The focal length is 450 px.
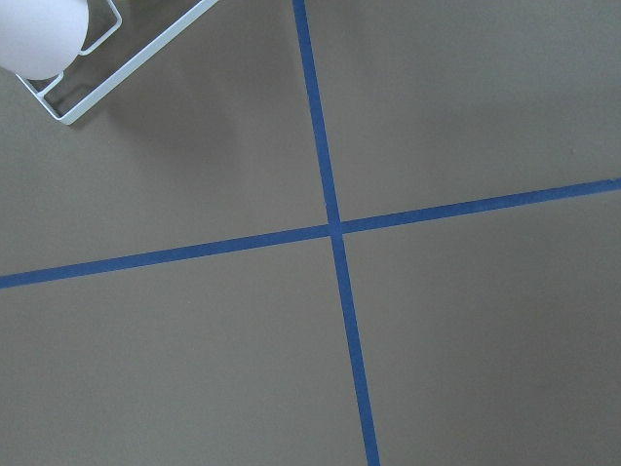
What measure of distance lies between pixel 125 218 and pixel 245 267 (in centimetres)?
10.5

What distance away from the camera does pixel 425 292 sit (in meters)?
0.366

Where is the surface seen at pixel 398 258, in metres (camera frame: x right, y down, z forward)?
(0.071, 0.021, 0.367)

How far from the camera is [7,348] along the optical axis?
363 mm

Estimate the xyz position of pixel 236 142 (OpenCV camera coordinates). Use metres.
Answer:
(-0.060, -0.074, 0.371)

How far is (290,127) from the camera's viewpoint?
0.371 metres

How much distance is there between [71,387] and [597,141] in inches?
18.54

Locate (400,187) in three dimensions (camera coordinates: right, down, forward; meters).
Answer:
(0.073, -0.037, 0.369)

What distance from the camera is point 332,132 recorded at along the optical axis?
0.372m

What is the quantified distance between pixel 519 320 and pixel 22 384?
0.402m

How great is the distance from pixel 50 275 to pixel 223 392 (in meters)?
0.169

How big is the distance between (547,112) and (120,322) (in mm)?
387

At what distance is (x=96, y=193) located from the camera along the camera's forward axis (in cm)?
36.8

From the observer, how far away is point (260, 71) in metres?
0.374

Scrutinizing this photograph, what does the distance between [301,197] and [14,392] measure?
27.9 centimetres

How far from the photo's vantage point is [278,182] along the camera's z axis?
0.369 m

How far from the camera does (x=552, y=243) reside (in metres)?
0.368

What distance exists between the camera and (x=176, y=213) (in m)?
0.368
